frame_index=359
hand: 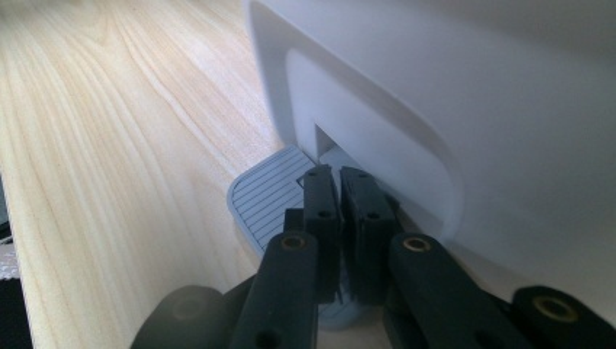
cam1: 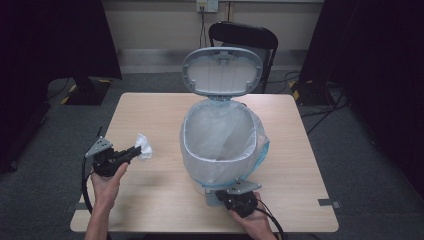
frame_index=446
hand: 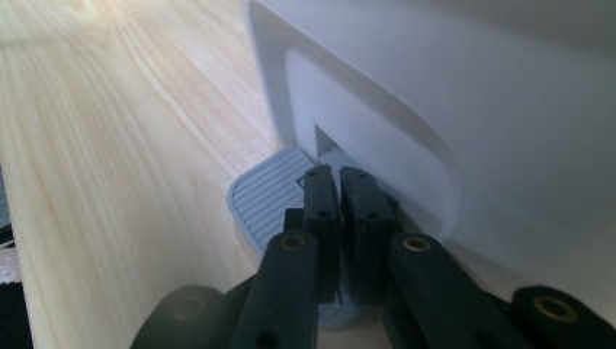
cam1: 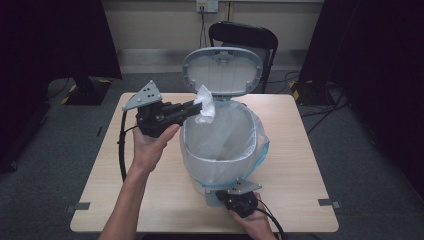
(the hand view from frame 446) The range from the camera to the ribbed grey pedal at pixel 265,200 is 114 mm.
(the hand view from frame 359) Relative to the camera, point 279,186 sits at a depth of 115 mm.
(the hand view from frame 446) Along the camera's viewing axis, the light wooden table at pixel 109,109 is 174 mm out.
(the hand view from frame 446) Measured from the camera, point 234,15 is 230 mm away.
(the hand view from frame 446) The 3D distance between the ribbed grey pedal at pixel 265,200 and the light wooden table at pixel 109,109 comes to 121 mm.
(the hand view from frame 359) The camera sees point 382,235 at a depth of 74 mm.
